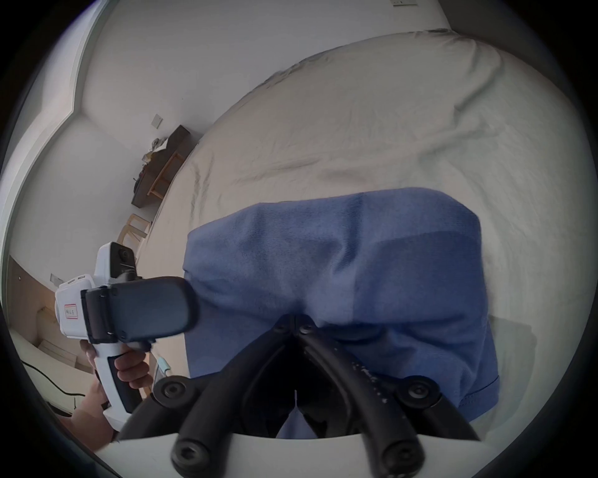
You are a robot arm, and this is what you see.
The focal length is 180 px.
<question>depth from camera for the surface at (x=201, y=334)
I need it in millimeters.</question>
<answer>It's 124 millimeters away.</answer>
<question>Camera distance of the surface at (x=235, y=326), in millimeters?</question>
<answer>About 123 millimeters.</answer>
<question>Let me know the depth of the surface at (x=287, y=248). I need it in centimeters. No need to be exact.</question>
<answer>I'd say 12 centimeters.</answer>
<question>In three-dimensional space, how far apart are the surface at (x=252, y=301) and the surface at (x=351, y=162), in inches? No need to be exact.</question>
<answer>Roughly 6 inches in a straight line.</answer>
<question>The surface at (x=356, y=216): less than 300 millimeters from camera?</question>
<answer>Yes</answer>
